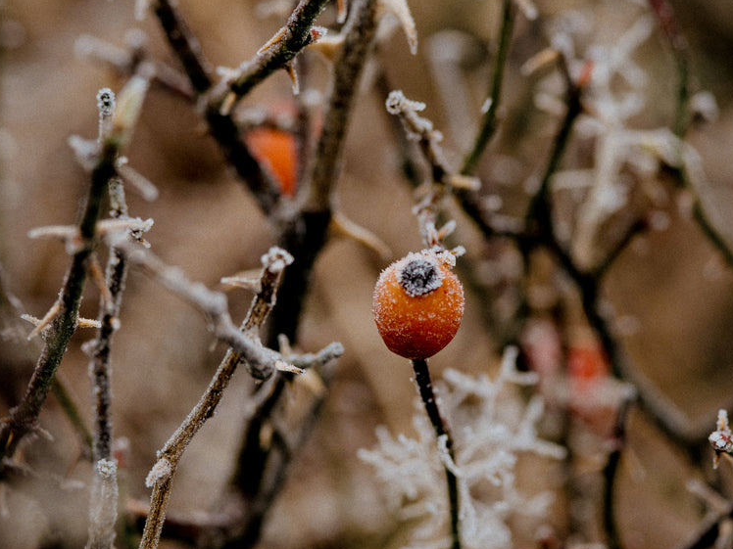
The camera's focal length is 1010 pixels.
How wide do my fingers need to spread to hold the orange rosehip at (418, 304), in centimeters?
Approximately 1.2 cm
